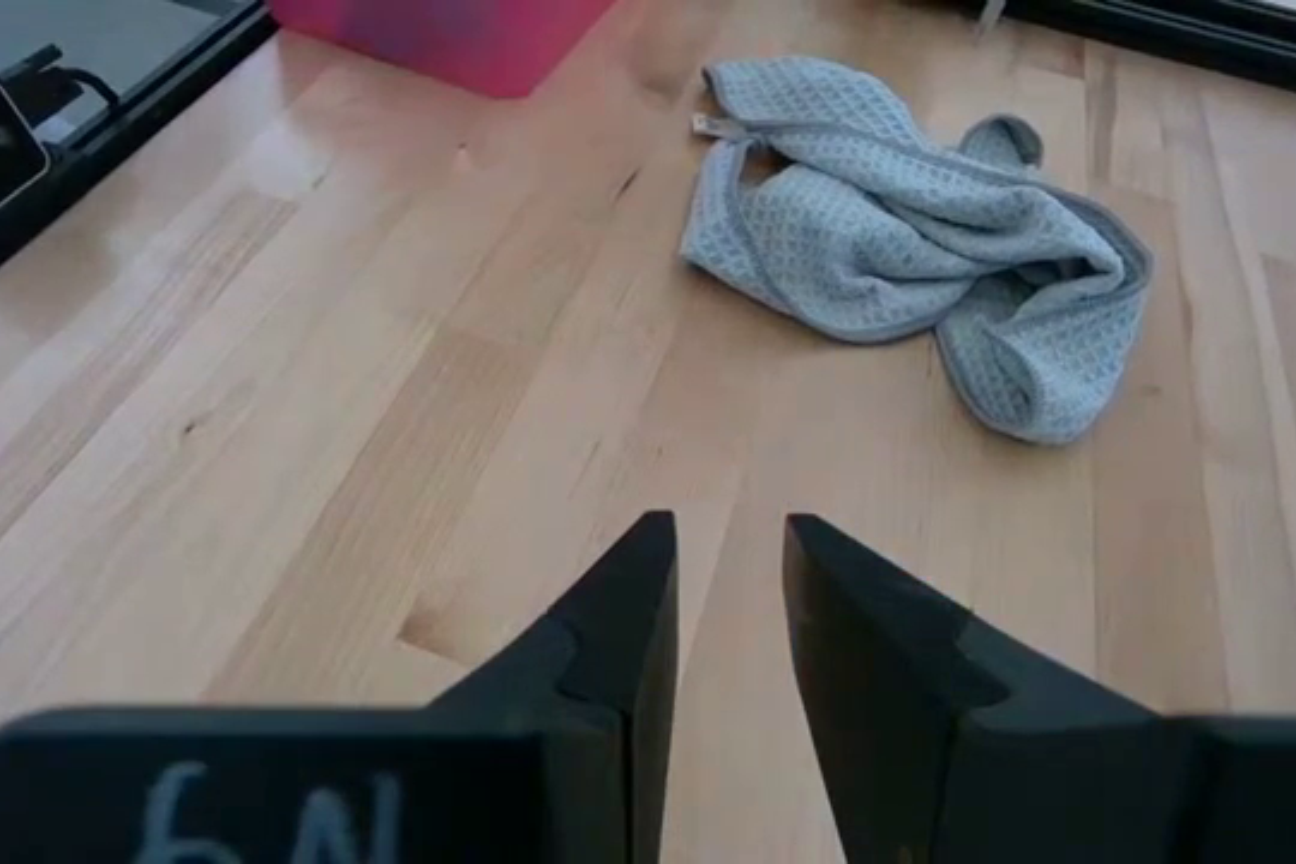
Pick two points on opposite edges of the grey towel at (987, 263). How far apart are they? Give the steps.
Physical size ~ 23.4 cm
Opposite edges: (723, 120), (1132, 342)
Apparent size = sqrt((1132 - 723)**2 + (342 - 120)**2) = 465 px
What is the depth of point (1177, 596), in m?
0.293
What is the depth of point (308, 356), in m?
0.317
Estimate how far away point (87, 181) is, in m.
0.363
